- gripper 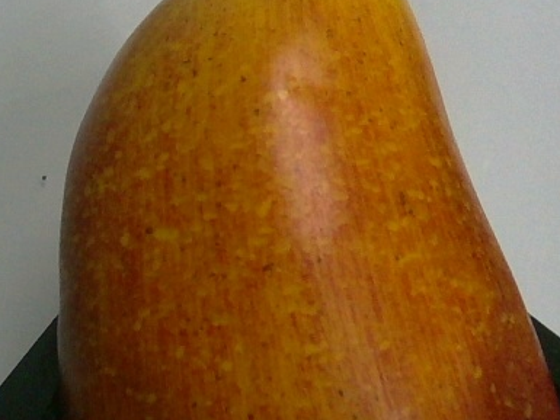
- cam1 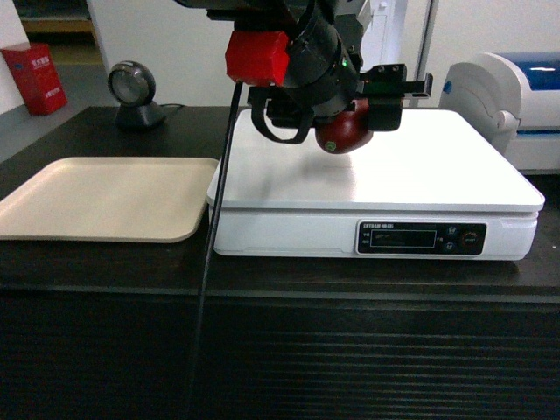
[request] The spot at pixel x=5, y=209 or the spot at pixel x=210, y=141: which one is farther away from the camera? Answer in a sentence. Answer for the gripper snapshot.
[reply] Out of the spot at pixel x=5, y=209 and the spot at pixel x=210, y=141, the one further from the camera is the spot at pixel x=5, y=209.
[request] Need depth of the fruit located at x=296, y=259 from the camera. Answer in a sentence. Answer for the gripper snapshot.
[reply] The camera's distance to the fruit located at x=296, y=259 comes out to 5.8 cm.
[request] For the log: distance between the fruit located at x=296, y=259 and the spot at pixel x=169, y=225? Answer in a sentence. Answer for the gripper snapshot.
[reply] The 3D distance between the fruit located at x=296, y=259 and the spot at pixel x=169, y=225 comes to 1.3 cm.
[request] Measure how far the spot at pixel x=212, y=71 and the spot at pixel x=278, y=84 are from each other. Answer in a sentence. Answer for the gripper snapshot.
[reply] Measured point to point, the spot at pixel x=212, y=71 and the spot at pixel x=278, y=84 are 0.8 cm apart.
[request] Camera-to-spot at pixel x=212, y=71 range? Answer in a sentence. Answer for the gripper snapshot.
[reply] The camera sees the spot at pixel x=212, y=71 at a depth of 6.4 cm.
